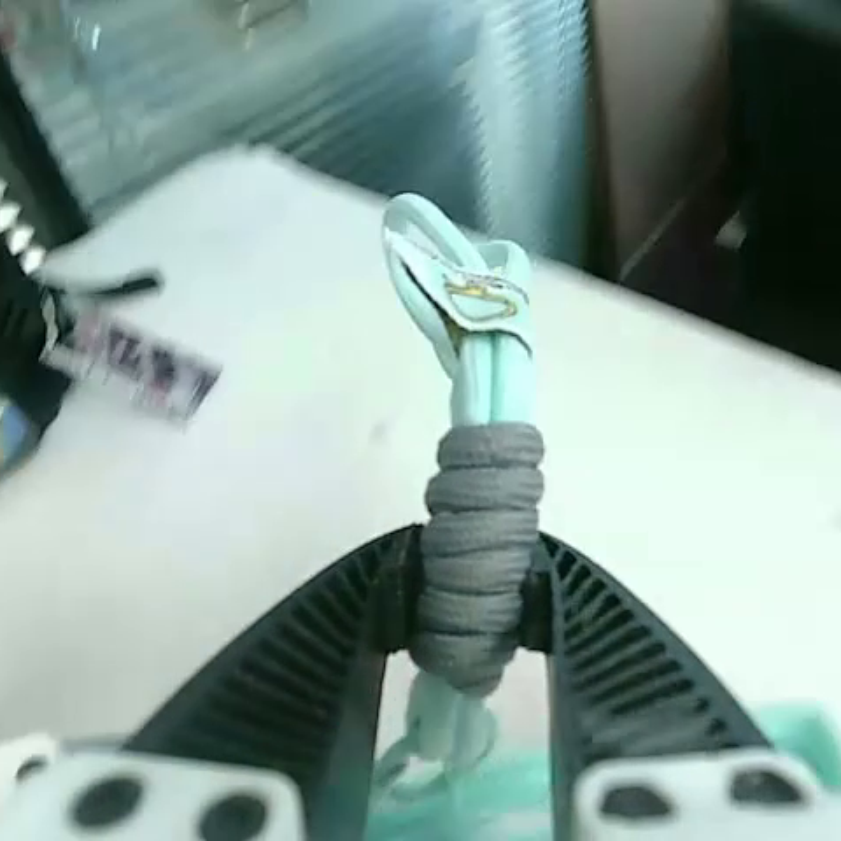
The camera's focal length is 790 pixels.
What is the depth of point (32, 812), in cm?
7.0
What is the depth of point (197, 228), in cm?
66.0
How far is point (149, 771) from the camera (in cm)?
7.6
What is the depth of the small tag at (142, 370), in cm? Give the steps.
Actual span ≈ 10.2 cm
Opposite edges: (67, 334), (203, 399)
Apparent span = sqrt((203 - 67)^2 + (399 - 334)^2) = 151 px
Distance from the camera = focal length * actual span / apparent span = 790 * 10.2 / 151 = 53.4 cm
